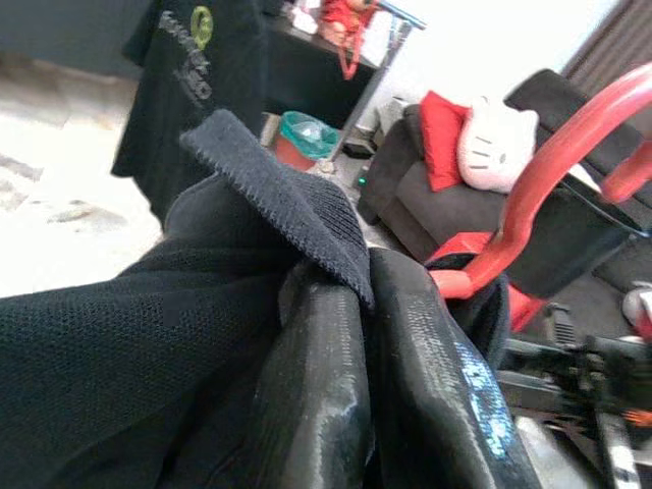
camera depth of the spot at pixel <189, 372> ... 8.0 centimeters.
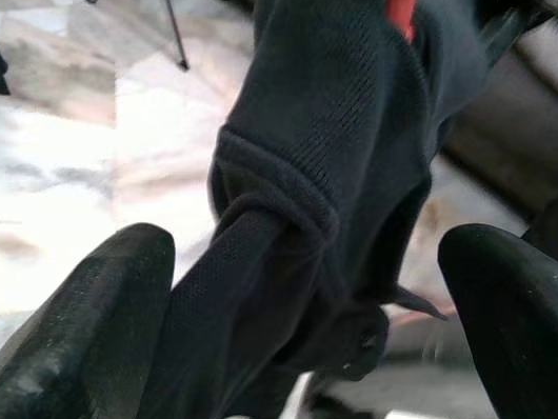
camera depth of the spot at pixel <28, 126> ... 102.7 centimeters.
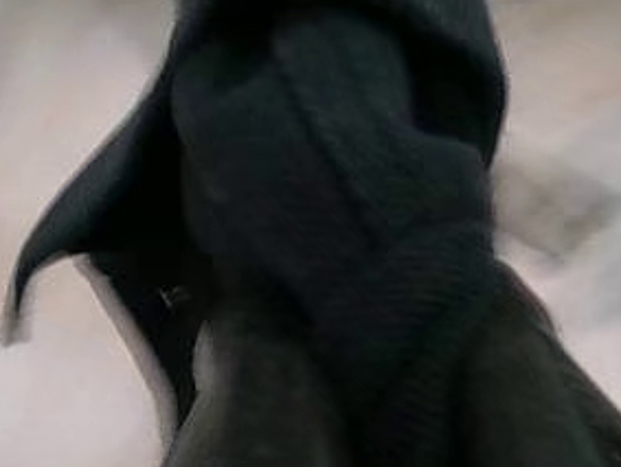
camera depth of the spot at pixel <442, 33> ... 9.1 centimeters.
